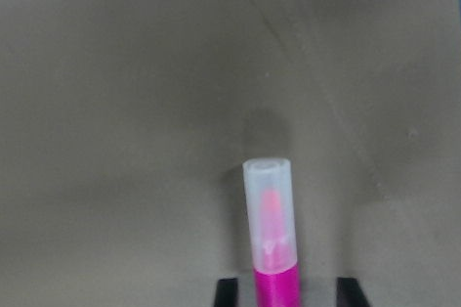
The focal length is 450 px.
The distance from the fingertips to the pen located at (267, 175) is 5.0 centimeters.
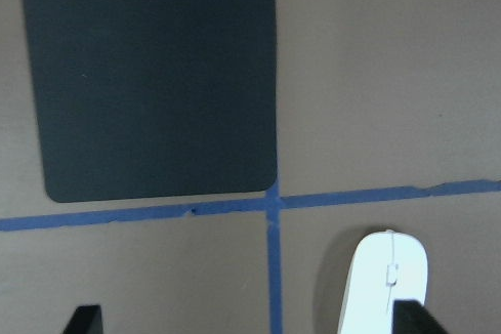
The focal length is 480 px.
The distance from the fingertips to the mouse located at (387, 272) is 21.9 centimeters.
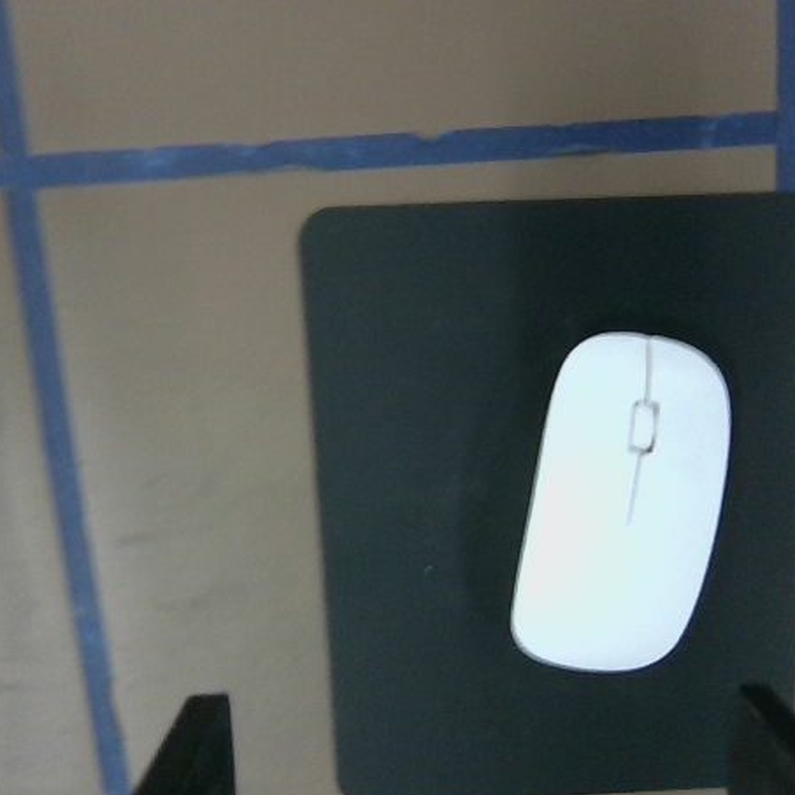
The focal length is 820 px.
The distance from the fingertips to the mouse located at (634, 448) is 11.4 centimeters.
